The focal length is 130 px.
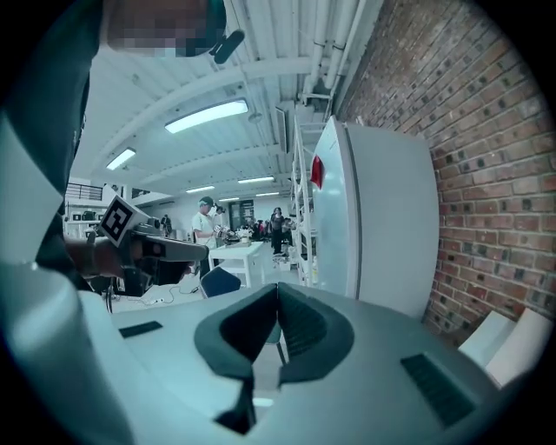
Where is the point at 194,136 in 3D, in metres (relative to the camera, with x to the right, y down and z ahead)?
(-1.635, -1.675, 2.068)

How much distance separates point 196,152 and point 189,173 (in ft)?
3.064

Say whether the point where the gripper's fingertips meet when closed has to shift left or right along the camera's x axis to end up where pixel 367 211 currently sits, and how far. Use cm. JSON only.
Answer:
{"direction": "right", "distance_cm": 32.7}

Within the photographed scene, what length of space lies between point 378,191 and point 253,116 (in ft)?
5.818

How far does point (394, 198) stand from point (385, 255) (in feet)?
0.719

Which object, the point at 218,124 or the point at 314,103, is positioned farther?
the point at 218,124

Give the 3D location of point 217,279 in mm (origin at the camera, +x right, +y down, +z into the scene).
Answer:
(-431, 425, 859)

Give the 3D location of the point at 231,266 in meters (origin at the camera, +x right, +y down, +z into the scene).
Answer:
(-0.596, 0.595, 1.613)

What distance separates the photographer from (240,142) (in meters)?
2.619

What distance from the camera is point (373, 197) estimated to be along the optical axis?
407 millimetres

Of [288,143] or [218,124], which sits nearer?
[218,124]

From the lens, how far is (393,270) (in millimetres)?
404

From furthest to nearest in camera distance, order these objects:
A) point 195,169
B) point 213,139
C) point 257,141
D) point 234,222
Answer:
point 234,222, point 195,169, point 257,141, point 213,139

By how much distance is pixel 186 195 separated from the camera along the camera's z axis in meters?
4.061

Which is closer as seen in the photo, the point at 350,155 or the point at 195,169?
the point at 350,155

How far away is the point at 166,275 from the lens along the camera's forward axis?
0.185 meters

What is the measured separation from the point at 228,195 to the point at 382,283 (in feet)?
14.976

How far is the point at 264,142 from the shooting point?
273.3 centimetres

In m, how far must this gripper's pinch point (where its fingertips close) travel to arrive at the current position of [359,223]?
0.424

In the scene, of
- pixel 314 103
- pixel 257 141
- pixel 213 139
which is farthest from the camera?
pixel 257 141

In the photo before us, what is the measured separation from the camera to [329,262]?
0.610 metres

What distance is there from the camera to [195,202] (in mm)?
4069

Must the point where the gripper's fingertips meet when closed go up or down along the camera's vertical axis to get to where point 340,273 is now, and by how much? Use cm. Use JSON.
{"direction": "down", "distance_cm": 15.4}

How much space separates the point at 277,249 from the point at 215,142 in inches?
137.16

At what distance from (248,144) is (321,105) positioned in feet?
6.171

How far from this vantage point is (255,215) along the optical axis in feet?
14.837

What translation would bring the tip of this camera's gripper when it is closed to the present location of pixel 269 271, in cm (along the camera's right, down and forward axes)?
(-16.0, 109.5, 274.5)
